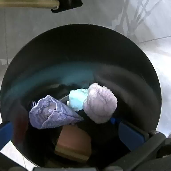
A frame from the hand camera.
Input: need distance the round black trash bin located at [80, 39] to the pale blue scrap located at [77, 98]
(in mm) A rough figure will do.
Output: 197
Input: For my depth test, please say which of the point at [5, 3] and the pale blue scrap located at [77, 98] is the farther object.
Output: pale blue scrap located at [77, 98]
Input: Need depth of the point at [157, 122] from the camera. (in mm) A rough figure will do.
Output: 195
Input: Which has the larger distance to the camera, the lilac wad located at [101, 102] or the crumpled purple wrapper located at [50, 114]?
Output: lilac wad
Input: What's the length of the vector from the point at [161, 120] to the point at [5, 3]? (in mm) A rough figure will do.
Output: 505
